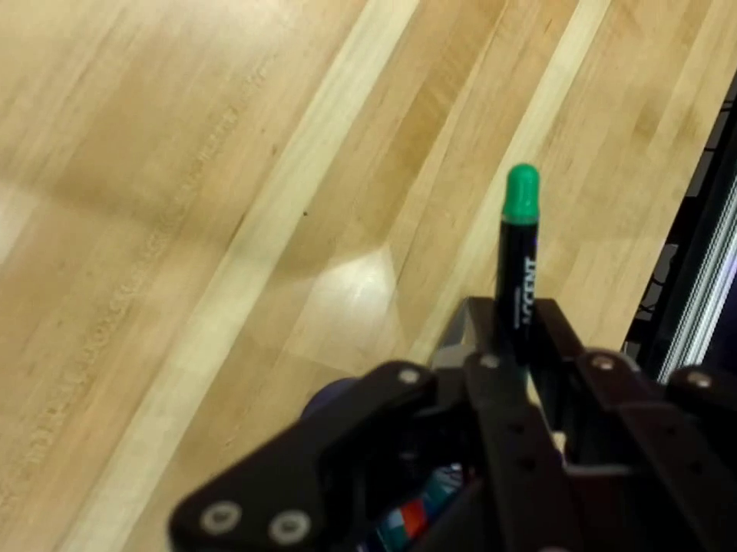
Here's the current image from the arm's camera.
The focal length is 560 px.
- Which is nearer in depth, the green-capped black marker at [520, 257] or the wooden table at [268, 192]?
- The green-capped black marker.
